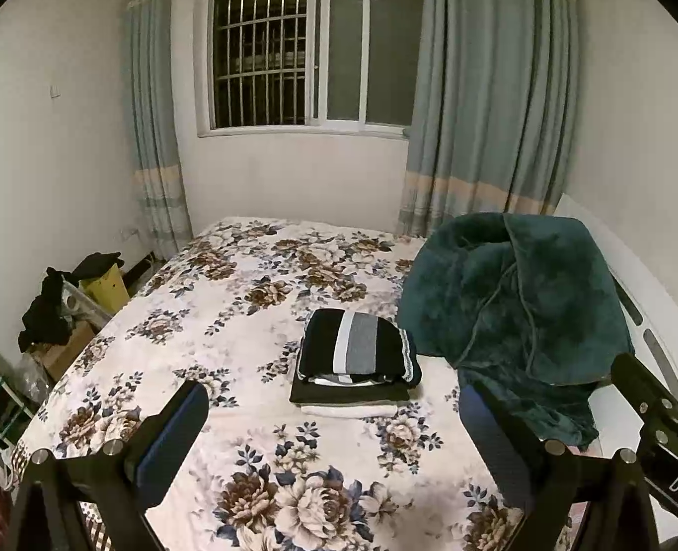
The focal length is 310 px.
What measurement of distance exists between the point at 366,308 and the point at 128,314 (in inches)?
36.26

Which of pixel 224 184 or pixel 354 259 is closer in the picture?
pixel 354 259

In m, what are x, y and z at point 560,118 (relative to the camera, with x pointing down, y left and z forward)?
(-0.819, -1.120, 1.080)

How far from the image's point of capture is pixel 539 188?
1.310 m

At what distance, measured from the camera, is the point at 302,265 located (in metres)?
1.280

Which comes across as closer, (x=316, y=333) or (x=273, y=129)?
(x=316, y=333)

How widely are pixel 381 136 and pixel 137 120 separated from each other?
1.522 metres

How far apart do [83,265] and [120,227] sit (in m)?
0.494

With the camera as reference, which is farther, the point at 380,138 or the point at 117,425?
the point at 380,138

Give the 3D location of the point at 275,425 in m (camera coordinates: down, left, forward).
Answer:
(0.379, 0.160, 0.690)

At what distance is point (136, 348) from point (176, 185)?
1.312 meters

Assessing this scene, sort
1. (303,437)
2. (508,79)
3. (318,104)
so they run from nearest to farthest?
(303,437), (508,79), (318,104)

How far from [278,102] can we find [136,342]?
1522 millimetres

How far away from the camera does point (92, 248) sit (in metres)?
1.496

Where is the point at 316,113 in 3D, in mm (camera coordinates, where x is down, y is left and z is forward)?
(-947, 129, 1587)

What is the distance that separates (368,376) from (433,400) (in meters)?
0.261

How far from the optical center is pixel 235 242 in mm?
1425

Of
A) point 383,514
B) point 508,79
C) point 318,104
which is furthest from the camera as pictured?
point 318,104

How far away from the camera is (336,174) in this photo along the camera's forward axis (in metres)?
1.637

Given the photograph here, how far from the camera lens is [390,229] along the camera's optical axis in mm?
1735

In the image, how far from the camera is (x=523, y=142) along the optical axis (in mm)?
1223

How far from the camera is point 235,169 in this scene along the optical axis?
1709 mm

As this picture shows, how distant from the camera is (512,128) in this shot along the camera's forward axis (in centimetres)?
120.5
